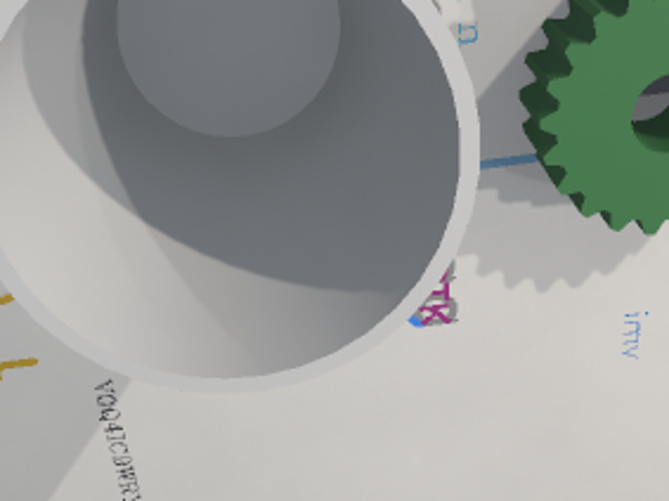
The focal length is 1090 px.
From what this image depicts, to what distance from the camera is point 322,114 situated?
9.57 inches

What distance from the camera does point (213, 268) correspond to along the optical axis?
0.683 feet

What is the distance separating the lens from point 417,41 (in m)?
0.172

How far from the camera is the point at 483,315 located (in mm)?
284

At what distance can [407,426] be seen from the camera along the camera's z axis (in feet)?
0.974

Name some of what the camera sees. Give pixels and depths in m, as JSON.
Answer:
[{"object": "cup", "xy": [218, 142], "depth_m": 0.251}]
